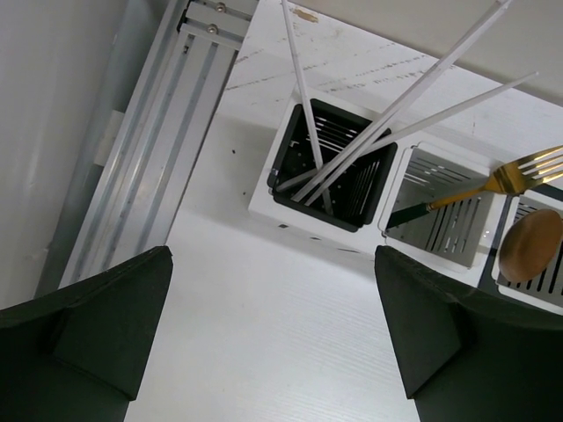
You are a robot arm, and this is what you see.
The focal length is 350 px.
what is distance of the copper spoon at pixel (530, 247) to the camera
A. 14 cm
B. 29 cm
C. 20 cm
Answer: C. 20 cm
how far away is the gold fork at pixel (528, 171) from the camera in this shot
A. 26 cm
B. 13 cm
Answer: A. 26 cm
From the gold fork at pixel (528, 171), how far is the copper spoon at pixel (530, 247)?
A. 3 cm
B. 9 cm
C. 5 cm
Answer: B. 9 cm
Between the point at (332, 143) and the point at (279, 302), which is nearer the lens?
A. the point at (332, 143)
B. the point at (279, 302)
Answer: A. the point at (332, 143)
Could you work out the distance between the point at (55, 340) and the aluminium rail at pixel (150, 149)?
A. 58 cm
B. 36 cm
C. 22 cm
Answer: B. 36 cm
